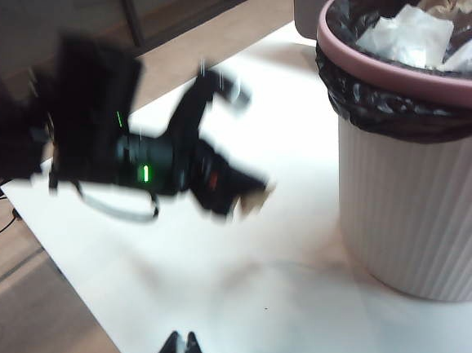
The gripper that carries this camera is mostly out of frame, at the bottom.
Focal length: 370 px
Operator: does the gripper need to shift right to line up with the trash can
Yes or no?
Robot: Yes.
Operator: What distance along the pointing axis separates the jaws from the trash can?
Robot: 16.0 cm.
